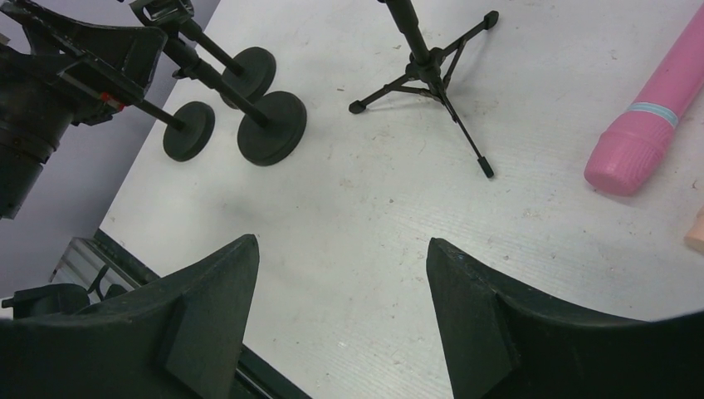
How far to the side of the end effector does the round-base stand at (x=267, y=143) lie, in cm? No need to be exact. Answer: 11 centimeters to the left
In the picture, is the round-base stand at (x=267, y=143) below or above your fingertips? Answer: above
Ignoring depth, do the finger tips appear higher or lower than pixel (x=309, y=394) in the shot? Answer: higher
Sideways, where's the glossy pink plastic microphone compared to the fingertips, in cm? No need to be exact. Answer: 22 centimeters to the right
